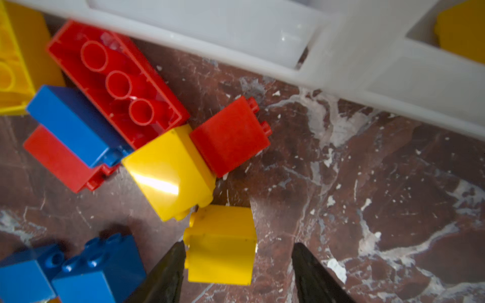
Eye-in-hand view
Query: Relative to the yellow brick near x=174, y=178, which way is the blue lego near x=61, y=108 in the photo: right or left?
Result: left
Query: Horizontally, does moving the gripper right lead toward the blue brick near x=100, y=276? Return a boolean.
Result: false
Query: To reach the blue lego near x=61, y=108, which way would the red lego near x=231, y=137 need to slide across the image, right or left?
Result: left
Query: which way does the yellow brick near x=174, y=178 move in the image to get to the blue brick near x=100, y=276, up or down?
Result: down
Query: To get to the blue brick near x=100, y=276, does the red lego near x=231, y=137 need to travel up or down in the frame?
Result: down
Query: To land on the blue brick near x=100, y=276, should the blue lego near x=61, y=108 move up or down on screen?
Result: down
